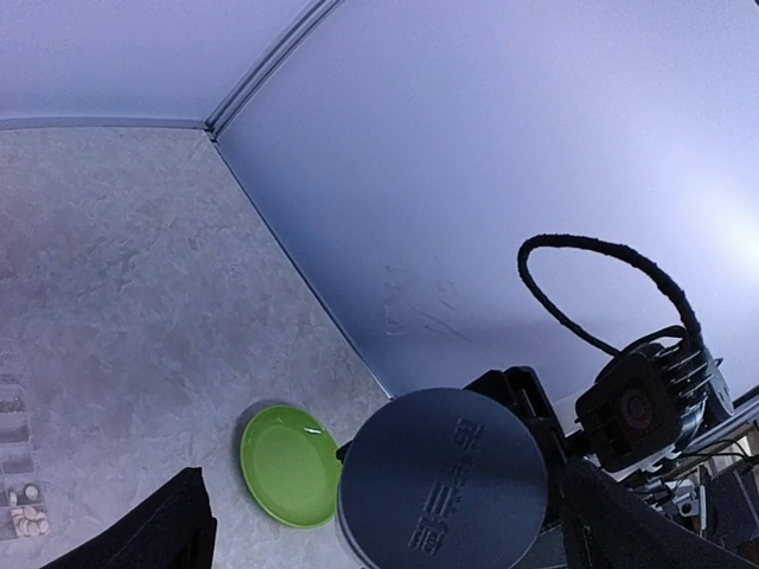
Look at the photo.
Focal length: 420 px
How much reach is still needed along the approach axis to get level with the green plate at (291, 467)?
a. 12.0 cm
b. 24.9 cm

b.

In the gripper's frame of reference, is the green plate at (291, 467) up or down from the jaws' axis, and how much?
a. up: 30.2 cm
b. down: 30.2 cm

b.

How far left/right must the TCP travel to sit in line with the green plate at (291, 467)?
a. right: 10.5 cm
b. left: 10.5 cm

b.

